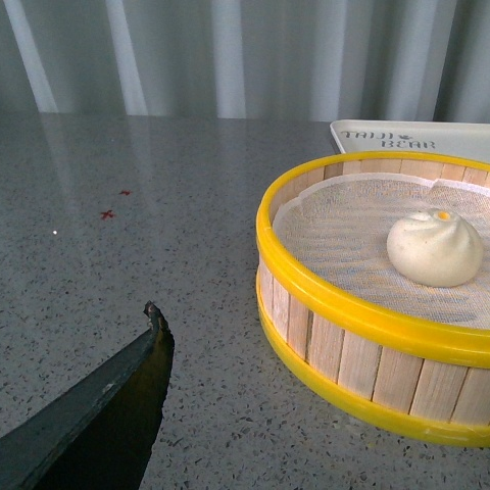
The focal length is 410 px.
Side offset from my fingertips to the steamer basket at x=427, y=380? Answer in centimetres.
Answer:
Right: 4.4 cm
What's the image-vertical offset of the steamer basket from the gripper's line in the wrist camera? Answer in centimetres.
Answer:
Down: 6.5 cm
